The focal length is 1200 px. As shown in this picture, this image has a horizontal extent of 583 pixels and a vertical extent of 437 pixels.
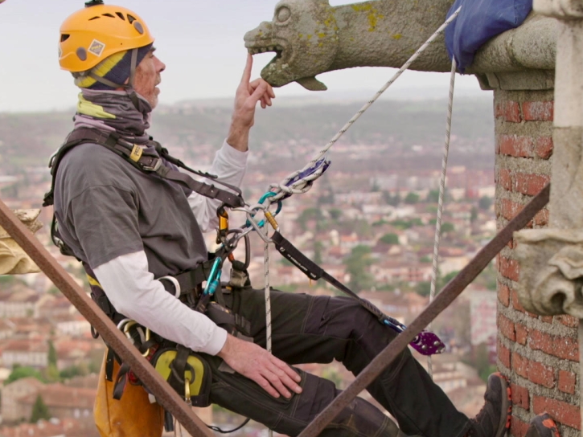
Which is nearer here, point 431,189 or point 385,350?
point 385,350

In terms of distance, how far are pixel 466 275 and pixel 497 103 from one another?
2.23 meters

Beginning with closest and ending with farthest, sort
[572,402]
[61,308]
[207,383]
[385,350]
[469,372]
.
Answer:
[385,350] → [207,383] → [572,402] → [469,372] → [61,308]

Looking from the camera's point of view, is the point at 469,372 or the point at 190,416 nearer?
the point at 190,416

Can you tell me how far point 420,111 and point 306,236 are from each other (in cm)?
971

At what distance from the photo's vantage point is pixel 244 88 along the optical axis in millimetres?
4986

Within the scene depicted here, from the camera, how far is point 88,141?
417cm

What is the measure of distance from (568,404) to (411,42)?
6.05 feet

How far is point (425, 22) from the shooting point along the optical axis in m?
5.70

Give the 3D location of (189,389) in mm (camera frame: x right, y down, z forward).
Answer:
(-349, 584, 4109)

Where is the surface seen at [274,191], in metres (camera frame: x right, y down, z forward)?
(-0.06, -0.10, 4.54)

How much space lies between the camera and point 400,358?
441 cm

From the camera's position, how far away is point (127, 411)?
431cm

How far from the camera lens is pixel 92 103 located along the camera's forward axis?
4.36 metres

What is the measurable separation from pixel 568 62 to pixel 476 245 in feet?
182

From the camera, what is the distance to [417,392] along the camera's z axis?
14.5 feet

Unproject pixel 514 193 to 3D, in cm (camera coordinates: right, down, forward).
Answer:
(97, -11, 531)

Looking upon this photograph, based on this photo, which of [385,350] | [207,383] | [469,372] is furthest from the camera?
[469,372]

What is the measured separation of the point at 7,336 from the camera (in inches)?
2286

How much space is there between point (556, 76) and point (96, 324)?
1661mm

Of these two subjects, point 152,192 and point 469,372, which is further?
point 469,372

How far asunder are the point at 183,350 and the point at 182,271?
306mm

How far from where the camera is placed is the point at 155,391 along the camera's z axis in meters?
3.70
